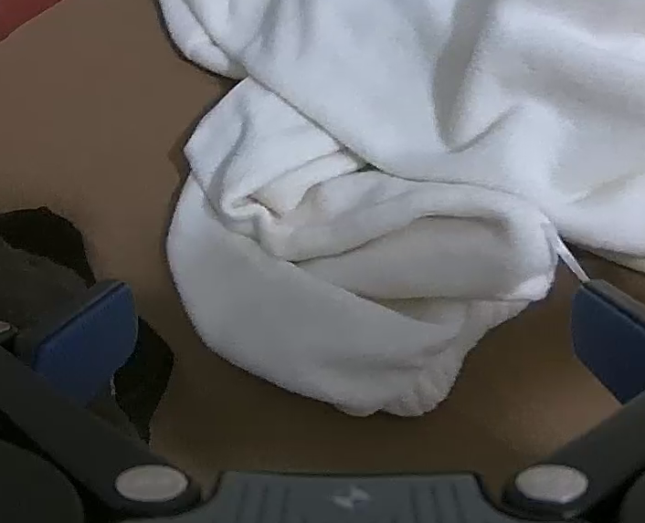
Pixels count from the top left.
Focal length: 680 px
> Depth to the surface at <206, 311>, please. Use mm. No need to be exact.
The camera depth at the surface at <206, 311> is 312 millimetres.
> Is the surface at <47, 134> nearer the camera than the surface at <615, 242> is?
no
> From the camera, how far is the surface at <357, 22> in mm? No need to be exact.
In this image, the depth of the surface at <357, 22> is roughly 332 millimetres.
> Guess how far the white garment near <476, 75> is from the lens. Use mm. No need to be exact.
The camera sees the white garment near <476, 75> at a depth of 282 millimetres.
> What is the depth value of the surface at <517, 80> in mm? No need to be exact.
Seen from the camera, the surface at <517, 80> lies at a depth of 276 millimetres.
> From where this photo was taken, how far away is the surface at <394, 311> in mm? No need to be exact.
From the viewpoint of this photo, the surface at <394, 311> is 280 millimetres away.
